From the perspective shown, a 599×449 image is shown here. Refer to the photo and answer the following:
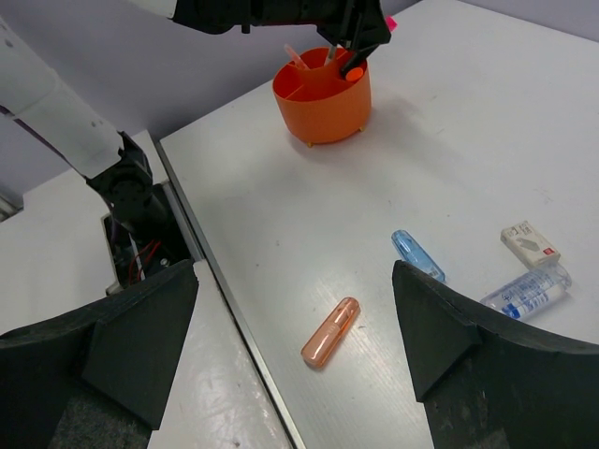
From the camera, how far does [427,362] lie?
0.346 feet

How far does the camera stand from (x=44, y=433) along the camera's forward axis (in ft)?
0.223

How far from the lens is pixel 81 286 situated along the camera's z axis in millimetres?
535

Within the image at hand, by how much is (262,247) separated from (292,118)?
204mm

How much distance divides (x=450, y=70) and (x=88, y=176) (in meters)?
0.589

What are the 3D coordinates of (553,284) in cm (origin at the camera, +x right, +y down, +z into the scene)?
(23.6, 6.1, 34.9)

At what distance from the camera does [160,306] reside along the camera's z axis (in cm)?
11.3

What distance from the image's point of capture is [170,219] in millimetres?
553

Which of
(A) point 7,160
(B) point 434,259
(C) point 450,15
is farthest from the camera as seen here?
(C) point 450,15

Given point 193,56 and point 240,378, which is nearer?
point 240,378

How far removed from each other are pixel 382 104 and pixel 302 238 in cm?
29.2

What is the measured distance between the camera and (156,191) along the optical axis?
610 mm

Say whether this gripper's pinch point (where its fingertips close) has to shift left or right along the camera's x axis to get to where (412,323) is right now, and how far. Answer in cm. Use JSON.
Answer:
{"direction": "right", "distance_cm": 4.0}

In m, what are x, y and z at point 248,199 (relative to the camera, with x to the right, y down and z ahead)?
(-0.090, -0.034, 0.562)

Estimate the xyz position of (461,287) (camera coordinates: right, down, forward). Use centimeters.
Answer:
(16.6, 7.1, 39.4)

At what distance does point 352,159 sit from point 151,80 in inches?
17.05

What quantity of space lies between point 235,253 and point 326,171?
7.20 inches

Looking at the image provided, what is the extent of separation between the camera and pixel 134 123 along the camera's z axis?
73.5cm

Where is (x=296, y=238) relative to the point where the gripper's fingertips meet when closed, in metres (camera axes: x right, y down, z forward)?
(-0.009, 0.003, 0.344)

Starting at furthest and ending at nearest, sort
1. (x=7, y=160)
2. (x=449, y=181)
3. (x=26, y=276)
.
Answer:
(x=7, y=160)
(x=26, y=276)
(x=449, y=181)

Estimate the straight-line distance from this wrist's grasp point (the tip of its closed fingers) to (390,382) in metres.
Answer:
0.262

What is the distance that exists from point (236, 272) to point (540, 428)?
44.6 cm

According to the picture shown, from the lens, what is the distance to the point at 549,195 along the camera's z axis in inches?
17.17

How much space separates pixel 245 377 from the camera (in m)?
0.391

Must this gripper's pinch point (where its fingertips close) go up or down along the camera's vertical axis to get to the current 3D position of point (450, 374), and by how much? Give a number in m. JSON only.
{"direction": "down", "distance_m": 0.018}

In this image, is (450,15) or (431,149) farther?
(450,15)

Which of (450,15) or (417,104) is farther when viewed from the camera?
(450,15)
